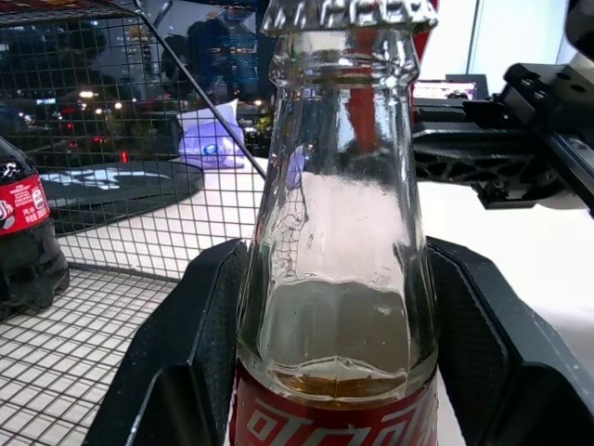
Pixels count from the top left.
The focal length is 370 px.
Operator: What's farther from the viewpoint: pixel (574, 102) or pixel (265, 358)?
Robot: pixel (574, 102)
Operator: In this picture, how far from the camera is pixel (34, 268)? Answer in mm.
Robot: 264
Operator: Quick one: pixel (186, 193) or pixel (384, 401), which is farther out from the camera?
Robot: pixel (186, 193)
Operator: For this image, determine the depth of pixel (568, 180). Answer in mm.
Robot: 127
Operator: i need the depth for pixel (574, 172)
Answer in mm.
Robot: 125
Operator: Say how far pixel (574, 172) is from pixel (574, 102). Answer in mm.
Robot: 29
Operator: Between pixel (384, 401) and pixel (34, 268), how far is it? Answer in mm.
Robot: 285
